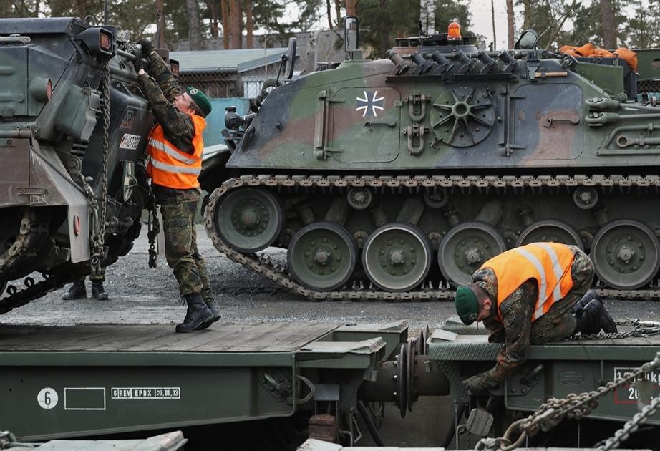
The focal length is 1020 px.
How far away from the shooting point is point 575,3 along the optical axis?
2139 cm

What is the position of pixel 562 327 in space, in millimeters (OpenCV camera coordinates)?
(1330, 584, 5844)

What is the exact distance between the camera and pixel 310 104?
13.2 meters

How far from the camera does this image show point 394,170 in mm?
12930

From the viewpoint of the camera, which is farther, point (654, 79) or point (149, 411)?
point (654, 79)

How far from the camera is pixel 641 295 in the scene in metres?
12.4

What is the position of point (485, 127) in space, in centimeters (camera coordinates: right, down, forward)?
(194, -123, 1273)

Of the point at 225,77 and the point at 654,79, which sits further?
the point at 225,77

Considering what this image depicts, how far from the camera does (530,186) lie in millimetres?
12383

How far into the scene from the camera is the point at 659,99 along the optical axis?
13633 mm

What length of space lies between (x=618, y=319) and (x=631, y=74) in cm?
554

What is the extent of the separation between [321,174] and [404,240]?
136 cm

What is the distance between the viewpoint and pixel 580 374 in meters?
5.65

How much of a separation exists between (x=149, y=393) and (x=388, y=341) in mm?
1954

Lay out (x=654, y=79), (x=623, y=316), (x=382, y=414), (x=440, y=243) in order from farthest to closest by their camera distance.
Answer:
1. (x=654, y=79)
2. (x=440, y=243)
3. (x=623, y=316)
4. (x=382, y=414)

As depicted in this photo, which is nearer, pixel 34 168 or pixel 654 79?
pixel 34 168

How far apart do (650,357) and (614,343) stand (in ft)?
0.77

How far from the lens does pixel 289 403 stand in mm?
5641

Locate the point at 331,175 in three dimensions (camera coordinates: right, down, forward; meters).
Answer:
(0.01, -0.65, 13.09)

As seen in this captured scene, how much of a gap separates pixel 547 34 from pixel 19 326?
2558 cm

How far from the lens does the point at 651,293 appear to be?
40.7 ft

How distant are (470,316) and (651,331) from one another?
4.93 ft

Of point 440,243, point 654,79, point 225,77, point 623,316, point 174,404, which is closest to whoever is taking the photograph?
point 174,404
